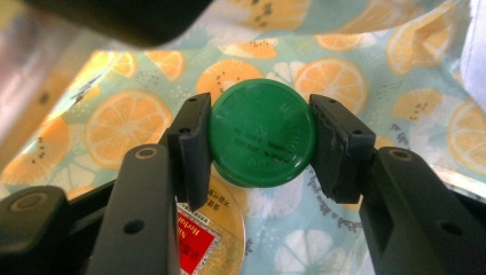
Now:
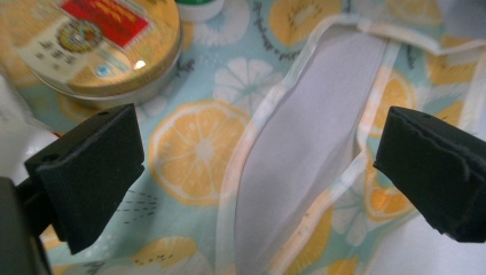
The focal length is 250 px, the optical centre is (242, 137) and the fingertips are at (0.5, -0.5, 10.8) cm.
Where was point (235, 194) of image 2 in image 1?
out of view
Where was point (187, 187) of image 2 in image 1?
out of view
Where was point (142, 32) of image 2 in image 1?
[208, 250]
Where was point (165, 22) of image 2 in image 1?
[230, 232]
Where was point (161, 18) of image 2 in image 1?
[225, 228]
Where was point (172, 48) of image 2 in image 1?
[239, 265]
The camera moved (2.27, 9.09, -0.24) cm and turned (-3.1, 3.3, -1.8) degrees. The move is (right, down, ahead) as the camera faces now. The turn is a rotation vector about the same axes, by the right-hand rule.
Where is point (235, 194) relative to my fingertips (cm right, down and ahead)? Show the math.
Same point in image 1: out of view, so can't triangulate
Depth by eye ≈ 11.8 cm
Right of the camera = (x - centre x) · depth / focal length = (235 - 242) · 11.8 / 250 = -0.3 cm
Down from the camera = (y - centre y) · depth / focal length = (194 - 137) · 11.8 / 250 = 2.7 cm
Offset = (right, down, depth) - fingertips = (-0.3, 2.7, 11.8) - (0.5, -0.5, 10.8) = (-0.8, 3.2, 1.0) cm
Would closing now pinch that exact spot? no
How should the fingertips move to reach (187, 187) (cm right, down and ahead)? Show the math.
Same point in image 1: out of view, so can't triangulate
Depth by eye ≈ 11.5 cm
Right of the camera = (x - centre x) · depth / focal length = (187 - 242) · 11.5 / 250 = -2.5 cm
Down from the camera = (y - centre y) · depth / focal length = (187 - 137) · 11.5 / 250 = 2.3 cm
Offset = (right, down, depth) - fingertips = (-2.5, 2.3, 11.5) - (0.5, -0.5, 10.8) = (-3.0, 2.8, 0.7) cm
Would closing now pinch that exact spot? no
